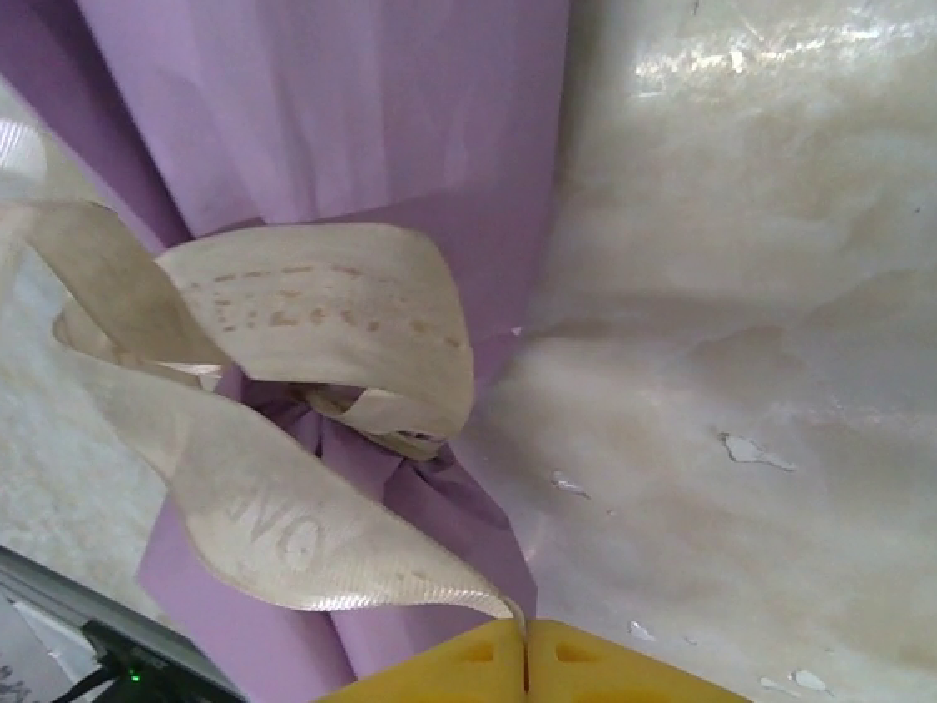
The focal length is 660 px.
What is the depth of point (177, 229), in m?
0.119
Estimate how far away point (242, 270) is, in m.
0.102
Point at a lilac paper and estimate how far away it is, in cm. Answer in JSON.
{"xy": [215, 115], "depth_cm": 9.3}
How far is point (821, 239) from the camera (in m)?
0.115
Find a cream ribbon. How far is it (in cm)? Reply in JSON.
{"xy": [315, 307], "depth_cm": 9.9}
